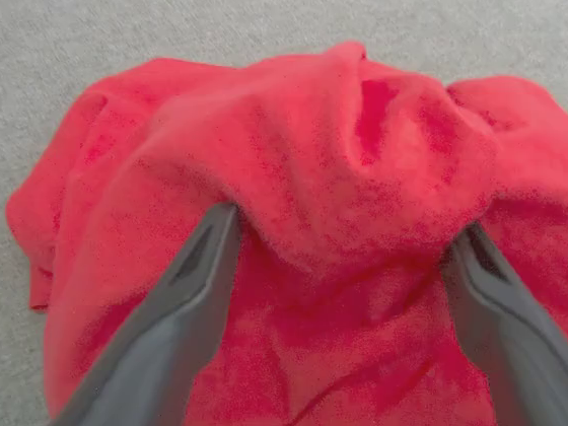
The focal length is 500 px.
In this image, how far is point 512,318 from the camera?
0.08 metres

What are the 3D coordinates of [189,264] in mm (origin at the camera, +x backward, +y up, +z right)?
(-92, -9, -17)

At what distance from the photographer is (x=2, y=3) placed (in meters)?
0.24

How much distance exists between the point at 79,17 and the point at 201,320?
207 millimetres

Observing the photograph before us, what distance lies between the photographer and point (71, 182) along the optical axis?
0.15 metres

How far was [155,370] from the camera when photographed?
7.2cm

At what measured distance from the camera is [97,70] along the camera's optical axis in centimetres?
21.7

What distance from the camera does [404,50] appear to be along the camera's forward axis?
25.7cm

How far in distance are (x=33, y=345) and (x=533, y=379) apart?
0.14m

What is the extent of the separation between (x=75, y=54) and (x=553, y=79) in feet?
0.81

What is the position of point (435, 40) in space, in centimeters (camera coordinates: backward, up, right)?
(-26.7, 9.7, 8.5)

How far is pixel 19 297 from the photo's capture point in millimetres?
161

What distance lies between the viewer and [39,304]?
15.7 centimetres

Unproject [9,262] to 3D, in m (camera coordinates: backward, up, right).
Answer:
(-0.166, -0.016, -0.089)

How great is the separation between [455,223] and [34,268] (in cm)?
13.0

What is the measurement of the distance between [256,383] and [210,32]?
0.594 feet

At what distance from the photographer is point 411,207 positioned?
93 mm

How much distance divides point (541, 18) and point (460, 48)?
83mm
